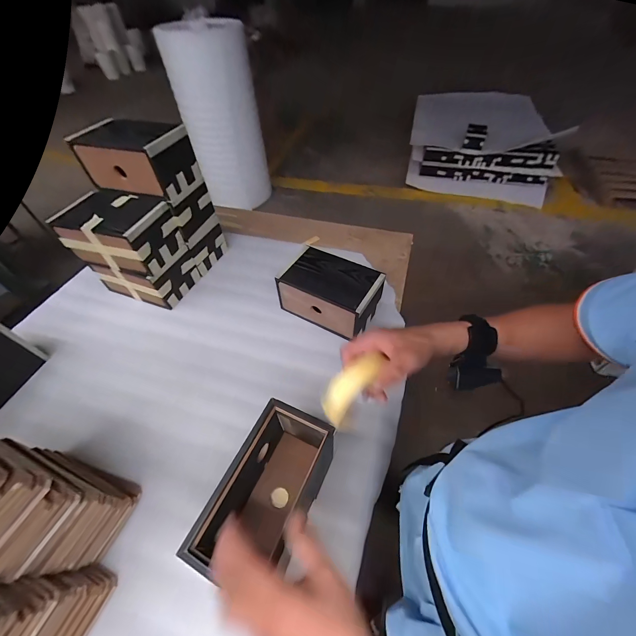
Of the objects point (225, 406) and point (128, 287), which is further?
point (128, 287)

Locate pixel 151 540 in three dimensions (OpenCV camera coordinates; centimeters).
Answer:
(-25.6, 34.2, 44.4)

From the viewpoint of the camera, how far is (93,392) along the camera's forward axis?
1.971ft

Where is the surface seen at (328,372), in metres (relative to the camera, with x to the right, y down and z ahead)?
(0.022, 0.114, 0.608)

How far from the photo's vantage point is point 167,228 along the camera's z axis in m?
0.68

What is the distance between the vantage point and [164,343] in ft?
2.19

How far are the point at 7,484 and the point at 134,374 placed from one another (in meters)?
0.33

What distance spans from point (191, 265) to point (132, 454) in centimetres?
46.9

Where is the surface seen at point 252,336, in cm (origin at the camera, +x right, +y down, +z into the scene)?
(-15.3, 4.4, 67.4)

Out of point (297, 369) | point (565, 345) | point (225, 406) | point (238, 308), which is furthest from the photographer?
point (238, 308)

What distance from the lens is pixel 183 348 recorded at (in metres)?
0.66

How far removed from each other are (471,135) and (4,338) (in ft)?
7.76

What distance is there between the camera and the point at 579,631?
0.583ft

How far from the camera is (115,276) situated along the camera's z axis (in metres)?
0.72

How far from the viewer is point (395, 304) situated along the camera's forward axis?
2.468 ft

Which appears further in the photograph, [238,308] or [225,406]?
[238,308]

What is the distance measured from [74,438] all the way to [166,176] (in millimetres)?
558

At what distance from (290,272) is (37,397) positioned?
58.0 cm

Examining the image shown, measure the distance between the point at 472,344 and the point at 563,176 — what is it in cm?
254.3

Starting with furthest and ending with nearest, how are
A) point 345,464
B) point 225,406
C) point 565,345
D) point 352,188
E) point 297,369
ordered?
point 352,188 > point 297,369 > point 225,406 > point 345,464 > point 565,345

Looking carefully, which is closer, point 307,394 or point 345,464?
point 345,464

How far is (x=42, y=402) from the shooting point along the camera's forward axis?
585mm

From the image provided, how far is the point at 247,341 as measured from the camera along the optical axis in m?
0.67
